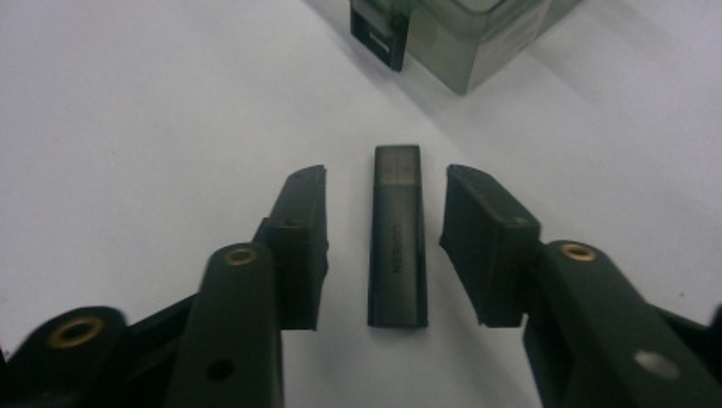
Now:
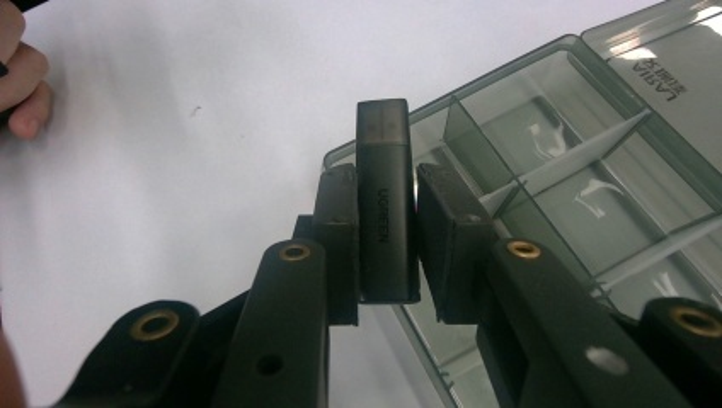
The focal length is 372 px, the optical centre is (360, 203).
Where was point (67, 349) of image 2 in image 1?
out of view
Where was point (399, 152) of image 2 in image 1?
moved
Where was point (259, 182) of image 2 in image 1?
out of view
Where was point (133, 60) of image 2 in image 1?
out of view
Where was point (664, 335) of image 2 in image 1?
on the gripper
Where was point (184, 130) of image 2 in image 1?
out of view
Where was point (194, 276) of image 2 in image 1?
out of view
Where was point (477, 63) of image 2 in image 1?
out of view
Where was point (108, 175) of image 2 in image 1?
out of view
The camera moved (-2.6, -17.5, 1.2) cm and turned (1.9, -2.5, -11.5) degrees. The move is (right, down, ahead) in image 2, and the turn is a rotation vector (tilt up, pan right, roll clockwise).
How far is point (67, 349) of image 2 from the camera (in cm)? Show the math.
Match in image 1: out of view, so can't triangulate
Depth by eye ≈ 18.0 cm
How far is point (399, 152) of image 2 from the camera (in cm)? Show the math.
Match in image 1: it moved, so can't triangulate
Depth by eye ≈ 9.8 cm
